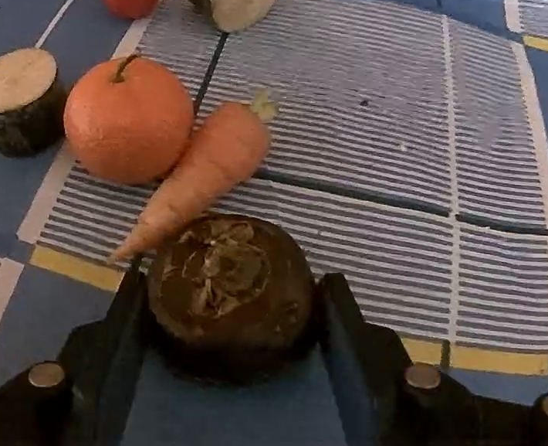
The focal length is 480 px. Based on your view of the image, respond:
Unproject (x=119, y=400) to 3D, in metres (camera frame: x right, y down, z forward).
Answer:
(-0.029, 0.035, 0.085)

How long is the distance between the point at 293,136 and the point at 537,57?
0.14 metres

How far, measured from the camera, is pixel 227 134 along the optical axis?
5.38 inches

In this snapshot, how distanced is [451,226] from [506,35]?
0.12m

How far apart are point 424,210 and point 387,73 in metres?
0.06

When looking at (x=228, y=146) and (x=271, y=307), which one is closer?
(x=271, y=307)

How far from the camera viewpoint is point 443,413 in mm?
73

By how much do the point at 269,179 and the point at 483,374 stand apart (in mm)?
92

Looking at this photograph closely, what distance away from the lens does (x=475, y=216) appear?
15.3 cm

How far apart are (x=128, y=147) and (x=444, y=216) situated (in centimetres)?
10.2

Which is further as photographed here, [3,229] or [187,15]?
[187,15]

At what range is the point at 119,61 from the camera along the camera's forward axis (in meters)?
0.13

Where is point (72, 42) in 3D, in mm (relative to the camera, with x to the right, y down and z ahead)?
(-84, -74, 175)

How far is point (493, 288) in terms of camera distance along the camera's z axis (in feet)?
0.46

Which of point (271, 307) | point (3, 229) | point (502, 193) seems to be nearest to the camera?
point (271, 307)

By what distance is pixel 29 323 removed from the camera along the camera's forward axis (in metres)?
0.12

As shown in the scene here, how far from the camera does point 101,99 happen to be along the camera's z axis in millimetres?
124

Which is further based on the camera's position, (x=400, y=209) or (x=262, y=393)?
(x=400, y=209)

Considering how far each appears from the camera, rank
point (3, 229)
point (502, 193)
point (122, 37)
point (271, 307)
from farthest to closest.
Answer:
point (122, 37), point (502, 193), point (3, 229), point (271, 307)

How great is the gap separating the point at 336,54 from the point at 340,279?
10.4 cm

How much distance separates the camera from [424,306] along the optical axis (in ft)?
0.45

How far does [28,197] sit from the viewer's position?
0.14 metres

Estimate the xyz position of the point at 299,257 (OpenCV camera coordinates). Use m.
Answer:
(0.006, 0.008, 0.117)
